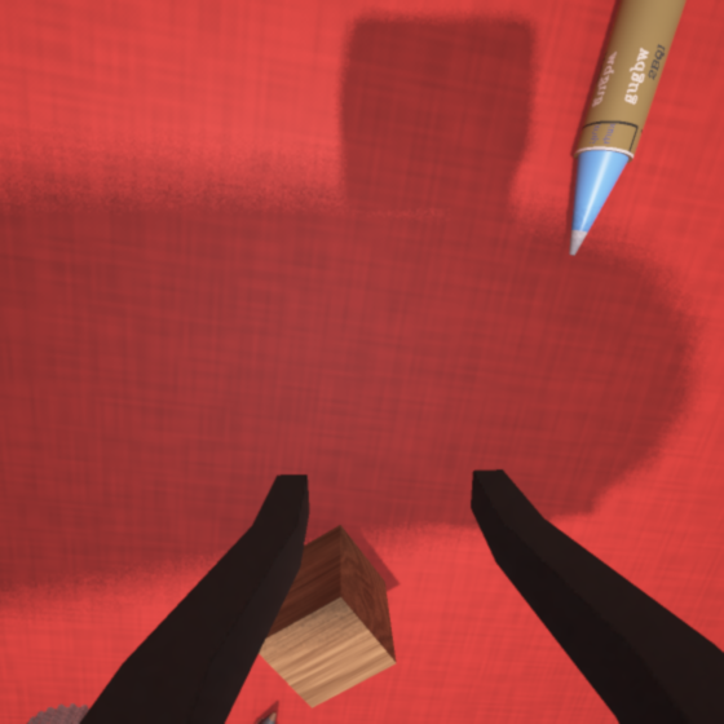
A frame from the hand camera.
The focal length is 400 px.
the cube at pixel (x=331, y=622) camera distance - 12 cm.
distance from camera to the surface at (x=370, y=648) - 12 cm.
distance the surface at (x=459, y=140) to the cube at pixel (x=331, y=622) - 15 cm.
